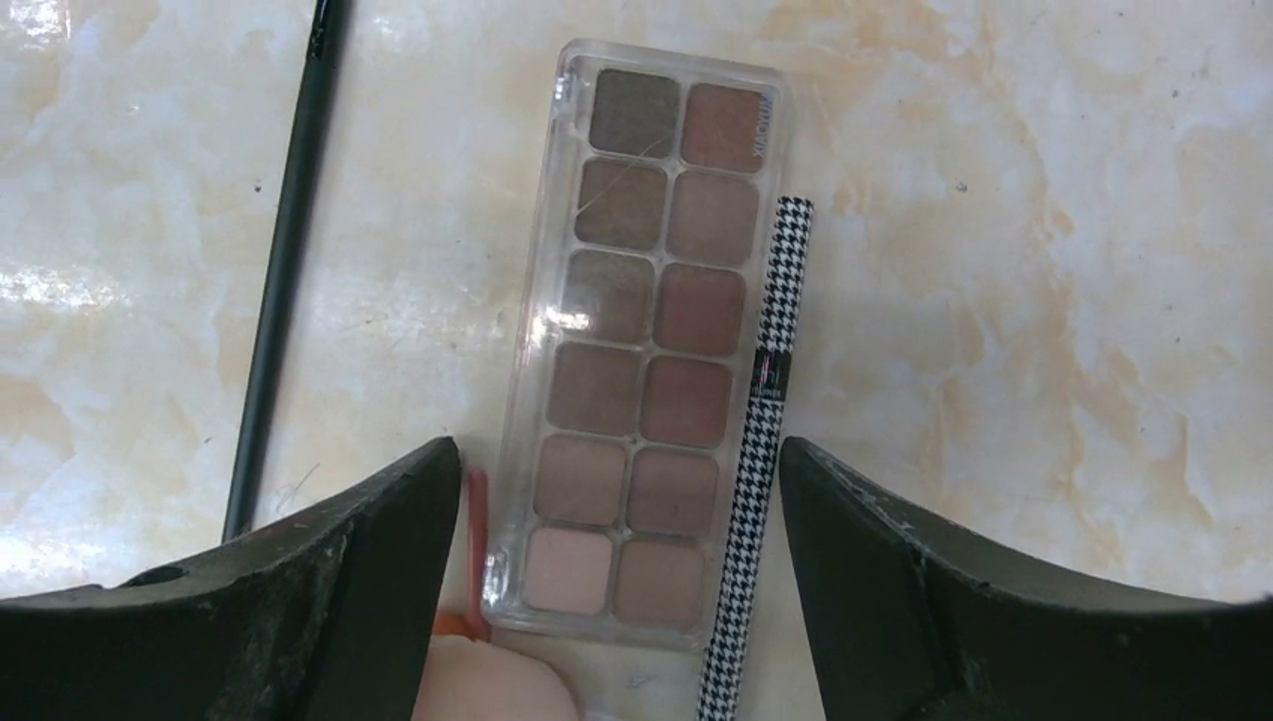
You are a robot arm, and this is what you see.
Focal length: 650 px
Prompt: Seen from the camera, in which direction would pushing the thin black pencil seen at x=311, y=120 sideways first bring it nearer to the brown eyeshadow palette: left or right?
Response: right

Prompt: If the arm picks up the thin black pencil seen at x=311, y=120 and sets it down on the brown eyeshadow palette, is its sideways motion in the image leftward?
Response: no

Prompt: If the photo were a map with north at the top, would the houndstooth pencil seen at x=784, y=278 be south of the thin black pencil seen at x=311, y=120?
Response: yes

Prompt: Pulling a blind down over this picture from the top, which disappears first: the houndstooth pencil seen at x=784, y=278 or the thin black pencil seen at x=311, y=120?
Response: the thin black pencil

